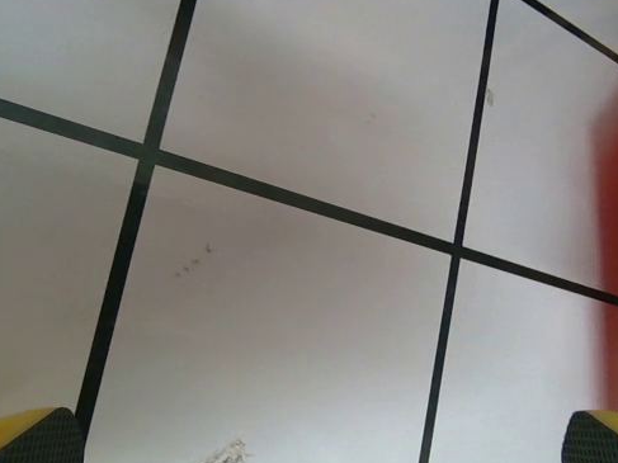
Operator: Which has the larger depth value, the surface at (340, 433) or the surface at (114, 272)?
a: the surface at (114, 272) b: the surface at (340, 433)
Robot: b
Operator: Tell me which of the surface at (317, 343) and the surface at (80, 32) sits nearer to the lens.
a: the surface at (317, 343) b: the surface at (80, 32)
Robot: b
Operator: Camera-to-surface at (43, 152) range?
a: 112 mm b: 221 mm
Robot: a
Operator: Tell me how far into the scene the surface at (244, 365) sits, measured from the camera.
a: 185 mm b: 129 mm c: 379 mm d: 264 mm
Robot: b
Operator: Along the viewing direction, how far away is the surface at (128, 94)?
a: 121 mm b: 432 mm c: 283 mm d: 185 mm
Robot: a
